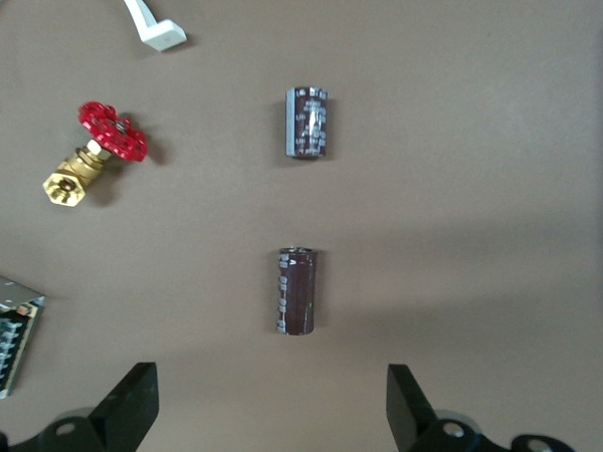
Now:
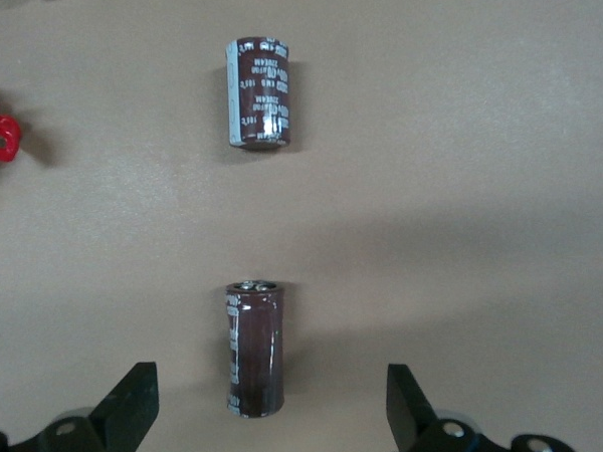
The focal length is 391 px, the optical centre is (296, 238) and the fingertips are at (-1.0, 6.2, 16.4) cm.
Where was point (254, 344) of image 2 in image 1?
[297, 287]
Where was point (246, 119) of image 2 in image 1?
[298, 140]
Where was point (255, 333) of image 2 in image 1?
[298, 280]
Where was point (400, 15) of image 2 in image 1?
[405, 68]
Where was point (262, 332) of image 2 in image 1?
[303, 279]
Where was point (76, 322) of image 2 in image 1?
[174, 270]
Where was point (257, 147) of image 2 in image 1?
[304, 157]
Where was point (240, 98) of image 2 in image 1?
[295, 126]
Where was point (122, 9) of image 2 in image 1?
[215, 60]
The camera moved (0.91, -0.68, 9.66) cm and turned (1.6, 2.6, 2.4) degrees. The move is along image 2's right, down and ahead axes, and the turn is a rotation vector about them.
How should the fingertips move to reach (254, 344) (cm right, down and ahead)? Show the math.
Match in image 1: (297, 287)
Lens distortion: small
Without the rotation = (297, 287) rotated by (-1.6, -2.6, -2.4) degrees = (282, 298)
Shift in y = 298 - 344 = -46 px
Pixels from centre = 298 - 238 = 60 px
Depth = (focal length · move down - pixels from centre · move ahead) / shift = (391 · (-0.68) - 60 · 9.66) / (-46) = (-265.88 - 579.6) / (-46) = -845.48 / (-46) = 18.4 cm
Right of the camera = (x - centre x) · depth / focal length = (254 - 296) · 18.4 / 391 = -2.0 cm
Down from the camera = (y - centre y) · depth / focal length = (344 - 238) · 18.4 / 391 = 5.0 cm
From the fingertips = (right, down, depth) - fingertips = (-2.0, 5.0, 18.4) - (-1.0, 6.2, 16.4) = (-1.0, -1.2, 2.0) cm
Between the fingers? no
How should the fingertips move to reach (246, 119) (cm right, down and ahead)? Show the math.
Match in image 1: (298, 140)
Lens distortion: small
Without the rotation = (298, 140) rotated by (-1.6, -2.6, -2.4) degrees = (276, 152)
Shift in y = 152 - 119 = 33 px
Pixels from centre = 152 - 238 = -86 px
Depth = (focal length · move down - pixels from centre · move ahead) / shift = (391 · (-0.68) - (-86) · 9.66) / 33 = (-265.88 - (-830.76)) / 33 = 564.88 / 33 = 17.1 cm
Right of the camera = (x - centre x) · depth / focal length = (246 - 296) · 17.1 / 391 = -2.2 cm
Down from the camera = (y - centre y) · depth / focal length = (119 - 238) · 17.1 / 391 = -5.2 cm
From the fingertips = (right, down, depth) - fingertips = (-2.2, -5.2, 17.1) - (-1.0, 6.2, 16.4) = (-1.2, -11.4, 0.7) cm
Between the fingers? no
